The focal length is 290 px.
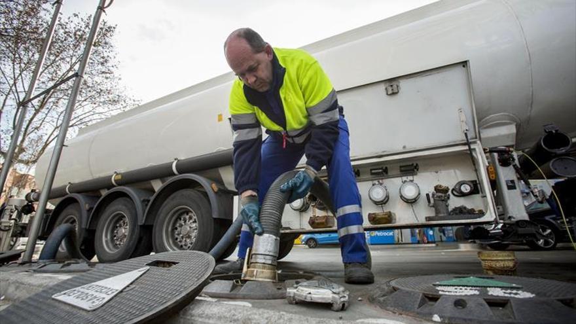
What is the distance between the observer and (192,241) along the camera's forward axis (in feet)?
11.8

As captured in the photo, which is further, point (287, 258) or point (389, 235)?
point (389, 235)

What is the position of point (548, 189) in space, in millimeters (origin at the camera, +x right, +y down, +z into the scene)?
(3305, 348, 3715)

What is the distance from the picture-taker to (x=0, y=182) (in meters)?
4.51

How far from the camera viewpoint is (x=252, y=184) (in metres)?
2.09

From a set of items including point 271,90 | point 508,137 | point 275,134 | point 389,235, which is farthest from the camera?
point 389,235

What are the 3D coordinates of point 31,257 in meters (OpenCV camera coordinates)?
(-3.03, 1.13, 3.46)

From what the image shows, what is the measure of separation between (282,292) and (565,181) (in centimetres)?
217

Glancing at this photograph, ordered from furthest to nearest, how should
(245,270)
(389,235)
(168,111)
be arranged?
1. (389,235)
2. (168,111)
3. (245,270)

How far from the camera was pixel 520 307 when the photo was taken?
1.00m

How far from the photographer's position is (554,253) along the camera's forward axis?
4867 mm

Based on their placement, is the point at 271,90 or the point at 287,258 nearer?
the point at 271,90

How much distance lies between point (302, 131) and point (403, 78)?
51.2 inches

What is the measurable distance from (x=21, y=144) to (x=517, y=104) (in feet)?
48.4

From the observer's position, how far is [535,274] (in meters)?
2.29

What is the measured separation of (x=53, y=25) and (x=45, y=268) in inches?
158

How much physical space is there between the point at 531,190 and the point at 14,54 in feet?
48.0

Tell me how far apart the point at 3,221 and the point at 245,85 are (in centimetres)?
664

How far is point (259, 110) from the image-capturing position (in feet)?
7.04

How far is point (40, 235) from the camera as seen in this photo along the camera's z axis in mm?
5363

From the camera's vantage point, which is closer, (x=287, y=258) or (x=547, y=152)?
(x=547, y=152)

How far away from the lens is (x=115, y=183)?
4.54 metres

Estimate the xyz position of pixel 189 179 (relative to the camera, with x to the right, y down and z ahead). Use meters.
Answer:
(-1.23, 0.21, 3.68)
